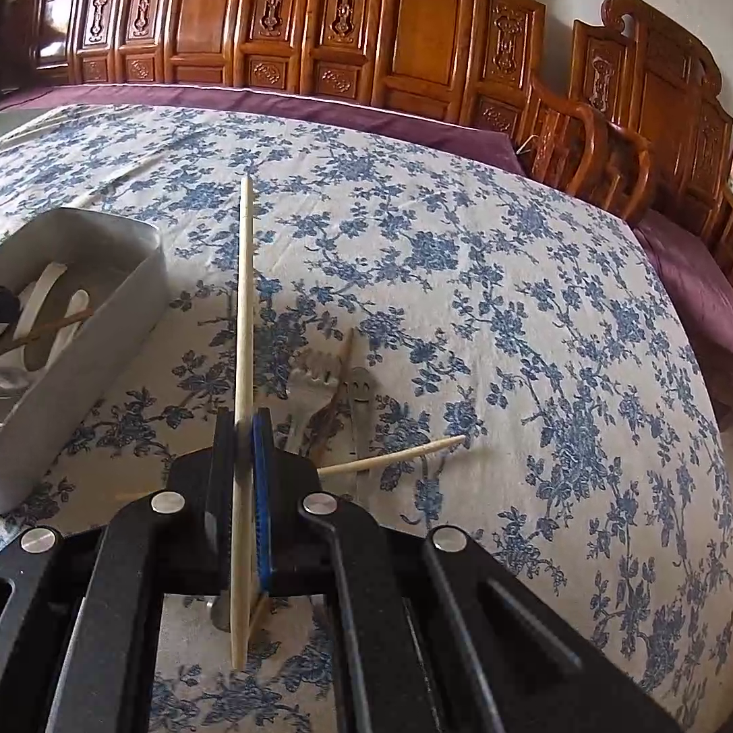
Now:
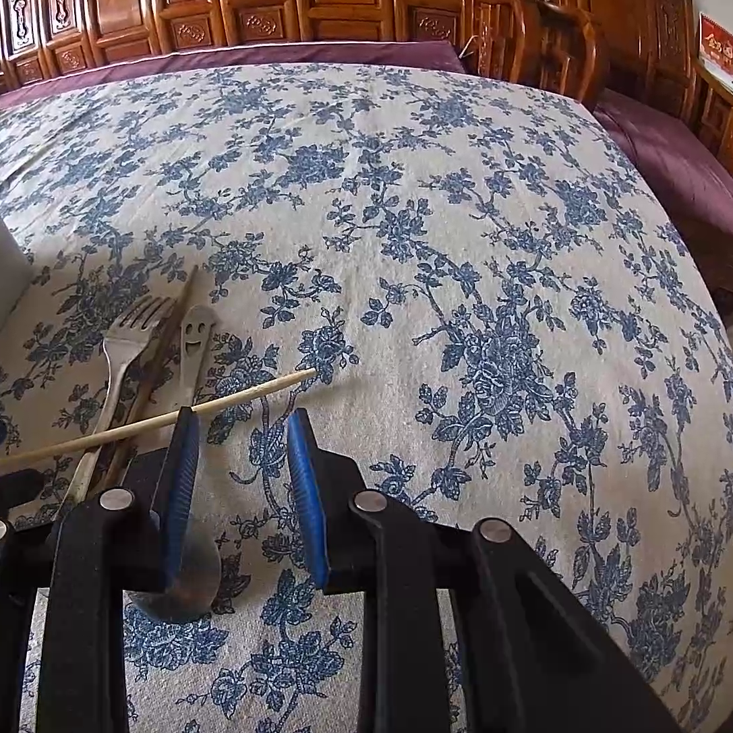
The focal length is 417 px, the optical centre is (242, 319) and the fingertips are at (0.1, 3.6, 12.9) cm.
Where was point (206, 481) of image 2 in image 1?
[379, 520]
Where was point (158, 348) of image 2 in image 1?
[332, 400]
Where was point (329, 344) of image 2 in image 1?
[466, 417]
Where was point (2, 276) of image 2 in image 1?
[151, 294]
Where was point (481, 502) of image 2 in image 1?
[564, 544]
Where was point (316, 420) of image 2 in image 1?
[462, 477]
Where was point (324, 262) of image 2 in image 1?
[455, 346]
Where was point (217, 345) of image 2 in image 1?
[380, 405]
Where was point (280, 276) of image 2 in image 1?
[423, 352]
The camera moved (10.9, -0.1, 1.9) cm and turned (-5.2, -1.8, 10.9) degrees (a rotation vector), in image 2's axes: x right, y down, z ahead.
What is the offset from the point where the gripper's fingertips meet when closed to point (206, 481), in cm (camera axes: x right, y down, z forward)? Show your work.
In image 1: (379, 520)
Lens distortion: too large to triangulate
Depth by eye ≈ 17.1 cm
Right of the camera ≈ -1.6 cm
Down from the camera ≈ 7.0 cm
From the fingertips = (right, down, depth) - fingertips = (-1.6, 7.0, 17.1) - (0.1, 3.6, 12.9) = (-1.7, 3.4, 4.2) cm
Would closing now pinch that exact spot? no
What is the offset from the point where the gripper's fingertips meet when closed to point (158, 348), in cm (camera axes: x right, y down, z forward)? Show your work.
In image 1: (332, 400)
Lens distortion: small
Corrected for the turn = (332, 400) rotated by (5.2, 1.8, -10.9) degrees = (355, 342)
Parallax in x = 355 - 158 = 197 px
Pixels from centre = 355 - 242 = 113 px
Depth = (focal length · move right - pixels from centre · move ahead) / parallax = (417 · 10.9 - 113 · 1.9) / 197 = (4545.3 - 214.7) / 197 = 4330.6 / 197 = 22.0 cm
Right of the camera = (x - centre x) · depth / focal length = (158 - 242) · 22.0 / 417 = -4.4 cm
Down from the camera = (y - centre y) · depth / focal length = (348 - 319) · 22.0 / 417 = 1.5 cm
From the fingertips = (right, down, depth) - fingertips = (-4.4, 1.5, 22.0) - (0.1, 3.6, 12.9) = (-4.5, -2.1, 9.1) cm
Would closing now pinch that exact spot? no
